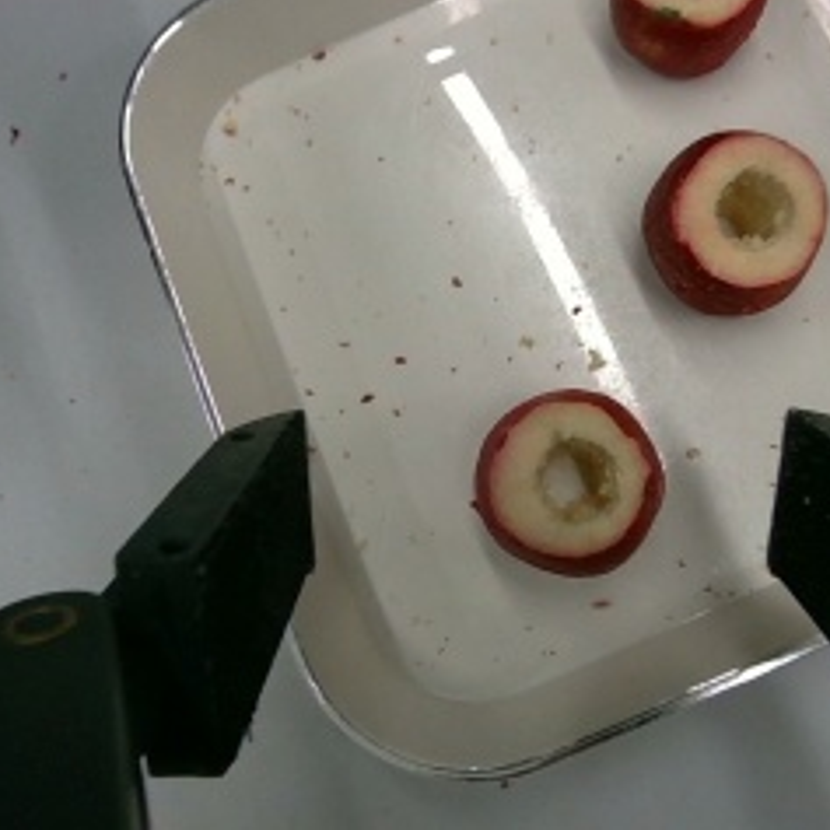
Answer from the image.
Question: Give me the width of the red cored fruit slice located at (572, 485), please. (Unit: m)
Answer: Approximately 0.029 m

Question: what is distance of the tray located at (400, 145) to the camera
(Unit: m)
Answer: Approximately 0.154 m

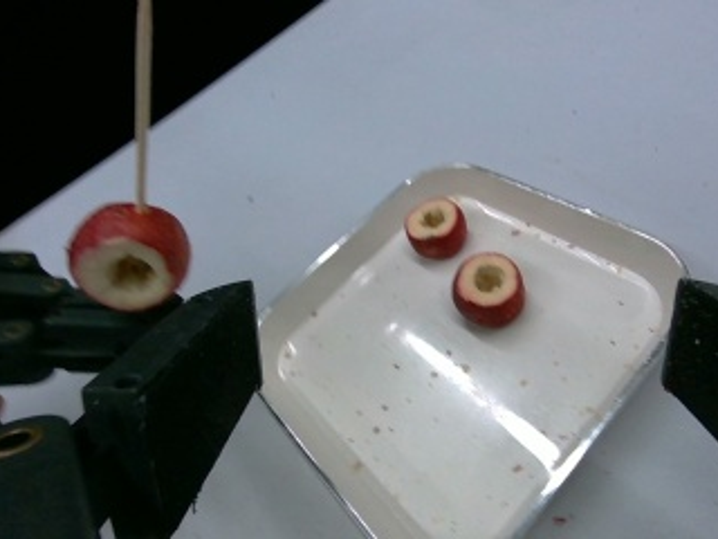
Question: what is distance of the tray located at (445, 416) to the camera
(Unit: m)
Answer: Approximately 0.190 m

